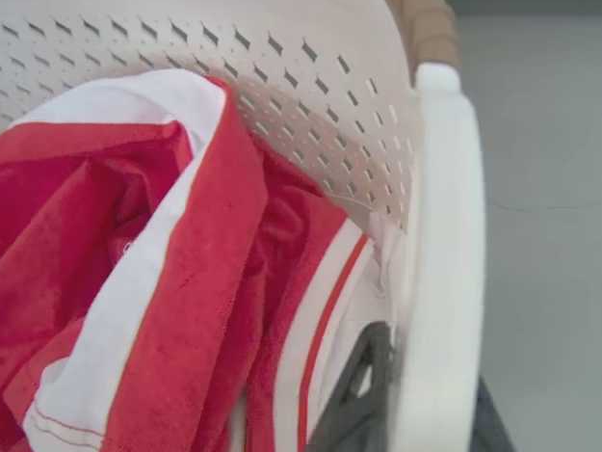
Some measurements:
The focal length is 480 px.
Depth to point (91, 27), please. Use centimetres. 18.0 cm
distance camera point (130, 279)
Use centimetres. 15.7 cm
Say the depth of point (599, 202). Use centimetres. 19.4 cm
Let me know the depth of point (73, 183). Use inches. 7.4 in
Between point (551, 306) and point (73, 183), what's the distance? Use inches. 7.7 in
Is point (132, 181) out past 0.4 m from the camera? No
